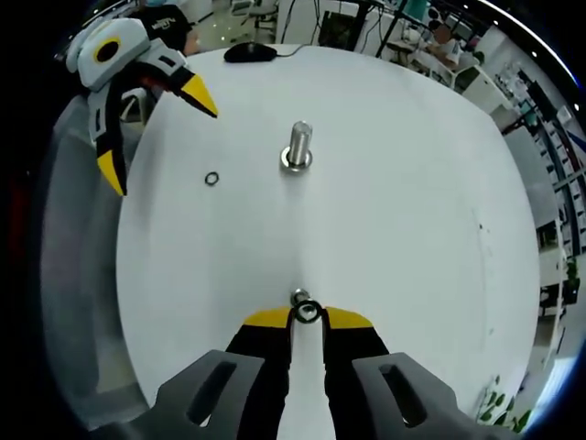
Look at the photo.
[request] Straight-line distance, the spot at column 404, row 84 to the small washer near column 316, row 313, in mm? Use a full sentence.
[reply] Between the spot at column 404, row 84 and the small washer near column 316, row 313, the distance is 509 millimetres.
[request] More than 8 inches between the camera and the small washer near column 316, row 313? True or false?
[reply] False
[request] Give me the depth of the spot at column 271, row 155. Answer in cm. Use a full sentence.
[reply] Looking through the camera, the spot at column 271, row 155 is about 22.6 centimetres away.
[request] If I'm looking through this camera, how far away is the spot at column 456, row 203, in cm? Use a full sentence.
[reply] Measured from the camera, the spot at column 456, row 203 is 25.1 centimetres away.
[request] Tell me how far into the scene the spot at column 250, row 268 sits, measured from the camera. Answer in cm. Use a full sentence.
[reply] The camera sees the spot at column 250, row 268 at a depth of 18.8 centimetres.
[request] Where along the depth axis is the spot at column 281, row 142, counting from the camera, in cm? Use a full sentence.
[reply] In camera coordinates, the spot at column 281, row 142 has a depth of 23.3 centimetres.
